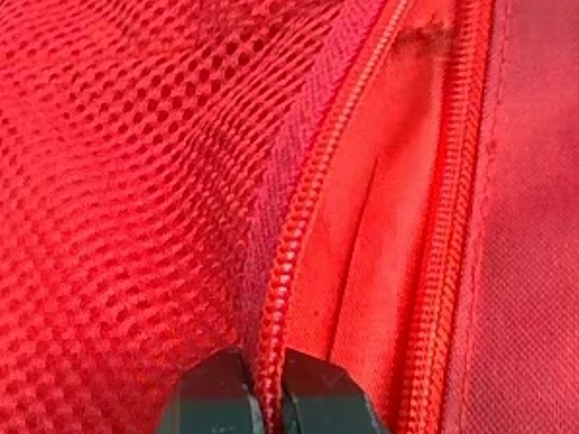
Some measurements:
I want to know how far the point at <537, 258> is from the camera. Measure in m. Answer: 0.119 meters
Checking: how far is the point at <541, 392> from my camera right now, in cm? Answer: 10.6 centimeters
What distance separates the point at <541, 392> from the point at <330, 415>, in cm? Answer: 4.5 centimeters
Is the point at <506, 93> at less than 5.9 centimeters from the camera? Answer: no
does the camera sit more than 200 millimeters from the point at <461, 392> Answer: no
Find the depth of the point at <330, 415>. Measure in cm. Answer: 7.2 centimeters
